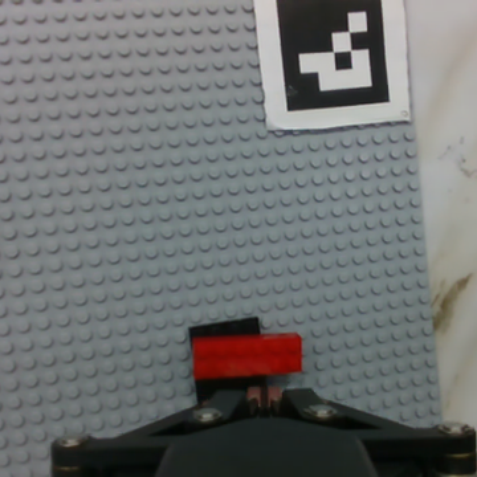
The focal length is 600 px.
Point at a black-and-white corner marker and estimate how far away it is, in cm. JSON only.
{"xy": [331, 41], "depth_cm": 27.7}
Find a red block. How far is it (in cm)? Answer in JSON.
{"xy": [249, 355], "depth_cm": 26.4}
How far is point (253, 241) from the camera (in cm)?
27.6
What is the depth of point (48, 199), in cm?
25.5
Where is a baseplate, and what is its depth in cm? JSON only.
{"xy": [90, 213], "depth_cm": 25.9}
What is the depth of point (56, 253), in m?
0.257
